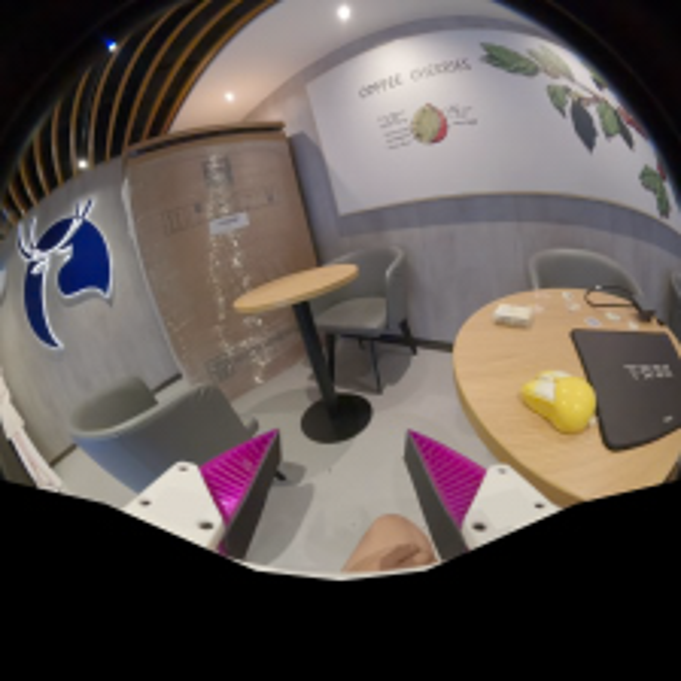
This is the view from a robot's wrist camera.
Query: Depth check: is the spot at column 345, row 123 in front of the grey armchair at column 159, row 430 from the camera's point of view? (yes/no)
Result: No.
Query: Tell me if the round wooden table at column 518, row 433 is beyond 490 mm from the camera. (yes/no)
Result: No.
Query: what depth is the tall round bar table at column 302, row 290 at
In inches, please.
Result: 37.7 in or so.
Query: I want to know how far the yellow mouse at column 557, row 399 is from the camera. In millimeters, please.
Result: I'd say 186 mm.
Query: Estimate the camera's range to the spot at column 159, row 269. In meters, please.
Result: Roughly 1.316 m from the viewpoint.
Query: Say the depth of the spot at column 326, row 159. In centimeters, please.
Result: 156.8 cm from the camera.
